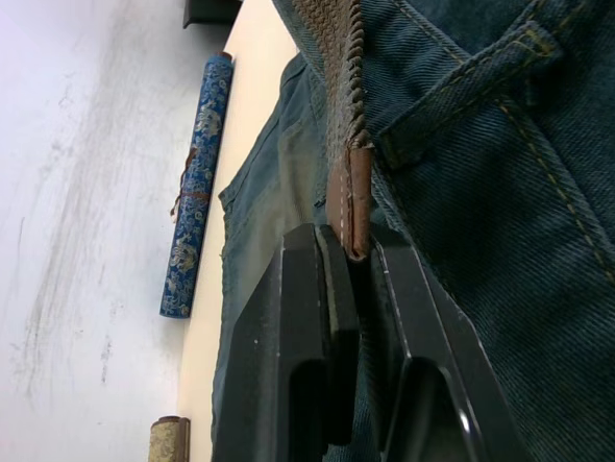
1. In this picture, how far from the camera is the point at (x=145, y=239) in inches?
around 26.0 in
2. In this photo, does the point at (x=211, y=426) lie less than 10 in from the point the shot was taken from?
no
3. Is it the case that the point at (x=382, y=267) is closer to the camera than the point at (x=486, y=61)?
yes
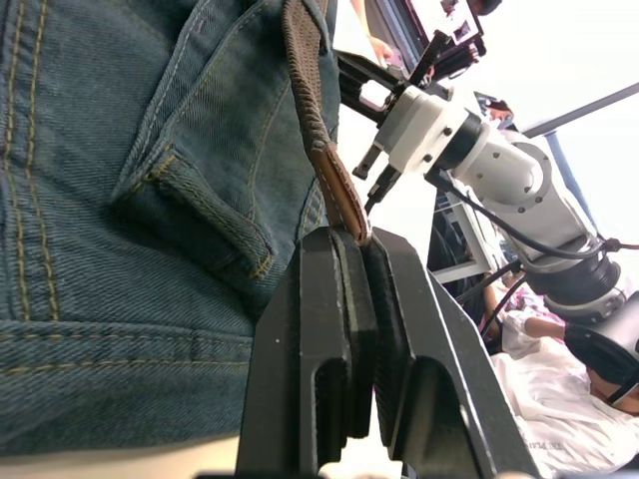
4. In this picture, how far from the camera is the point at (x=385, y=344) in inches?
around 2.4 in
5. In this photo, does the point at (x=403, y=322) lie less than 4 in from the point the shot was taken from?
yes
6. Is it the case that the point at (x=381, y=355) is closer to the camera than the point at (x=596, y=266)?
yes
